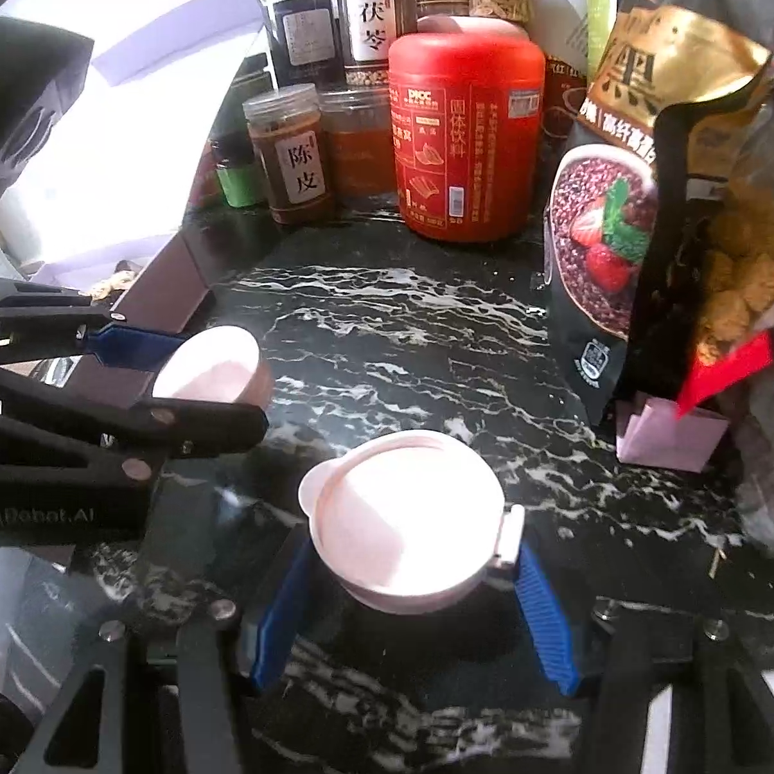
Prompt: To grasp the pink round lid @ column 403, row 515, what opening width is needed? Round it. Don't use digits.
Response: Six centimetres.

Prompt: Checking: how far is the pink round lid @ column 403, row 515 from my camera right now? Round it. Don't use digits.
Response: Twelve centimetres.

